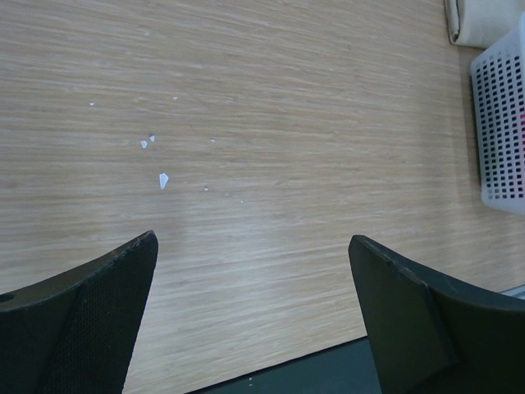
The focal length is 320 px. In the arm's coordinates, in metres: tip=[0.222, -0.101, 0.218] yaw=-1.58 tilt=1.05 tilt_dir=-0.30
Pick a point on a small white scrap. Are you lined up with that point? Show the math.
Small white scrap: pixel (162, 176)
Where the gripper would land if it went straight down: (168, 234)
Offset right in the picture ≈ -0.008 m
Offset up in the picture ≈ 0.059 m
Picture right, in the arm's axes = (cos(yaw), sin(yaw)) = (cos(-1.58), sin(-1.58)) = (-0.009, -1.000)
Picture up, in the arm's axes = (-sin(yaw), cos(yaw)) = (1.000, -0.009)
Move = offset right · picture right + offset up · picture up = -0.008 · (-0.009, -1.000) + 0.059 · (1.000, -0.009) = (0.059, 0.007) m
Target = tip + move = (0.222, -0.101) + (0.059, 0.007) = (0.281, -0.094) m
Length of the move = √(0.059² + 0.007²) = 0.059 m
Lined up (within 0.02 m)? 0.059 ≥ 0.02, so no
